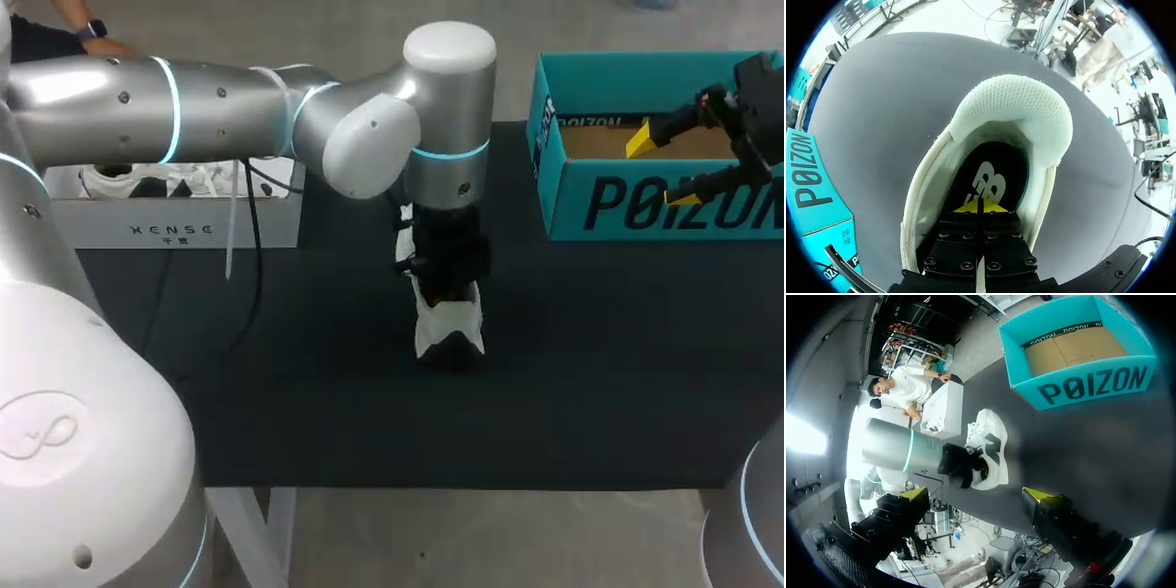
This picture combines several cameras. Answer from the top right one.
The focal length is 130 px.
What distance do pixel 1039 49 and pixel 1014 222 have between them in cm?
102.6

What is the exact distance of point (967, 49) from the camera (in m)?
0.168

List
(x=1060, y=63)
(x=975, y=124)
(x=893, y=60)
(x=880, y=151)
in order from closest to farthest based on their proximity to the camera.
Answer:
(x=975, y=124), (x=880, y=151), (x=893, y=60), (x=1060, y=63)

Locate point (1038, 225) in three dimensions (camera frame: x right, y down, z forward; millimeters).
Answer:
(36, 47, 64)

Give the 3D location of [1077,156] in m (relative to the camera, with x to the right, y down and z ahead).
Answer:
(0.144, 0.010, 0.154)

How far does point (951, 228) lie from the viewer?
0.069 meters

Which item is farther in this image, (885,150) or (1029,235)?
(885,150)

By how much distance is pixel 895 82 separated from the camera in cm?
15.5

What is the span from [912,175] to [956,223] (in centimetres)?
9.7

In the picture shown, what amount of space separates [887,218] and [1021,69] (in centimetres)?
30.3

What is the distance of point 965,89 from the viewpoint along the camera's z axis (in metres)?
0.157

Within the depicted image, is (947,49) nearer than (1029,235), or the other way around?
(1029,235)

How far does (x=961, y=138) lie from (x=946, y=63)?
165 mm

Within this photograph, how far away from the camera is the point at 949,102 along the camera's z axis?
0.504 ft

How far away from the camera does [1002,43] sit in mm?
663

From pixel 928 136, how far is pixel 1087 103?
0.272 meters

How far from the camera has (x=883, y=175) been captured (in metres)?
0.137

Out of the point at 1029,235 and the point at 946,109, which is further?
the point at 946,109

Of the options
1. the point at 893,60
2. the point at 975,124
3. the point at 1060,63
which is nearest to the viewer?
the point at 975,124

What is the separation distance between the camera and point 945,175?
0.079m

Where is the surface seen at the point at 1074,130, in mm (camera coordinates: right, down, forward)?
(143, -30, 159)

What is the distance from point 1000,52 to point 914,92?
5.98 inches

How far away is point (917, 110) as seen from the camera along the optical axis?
0.150 meters
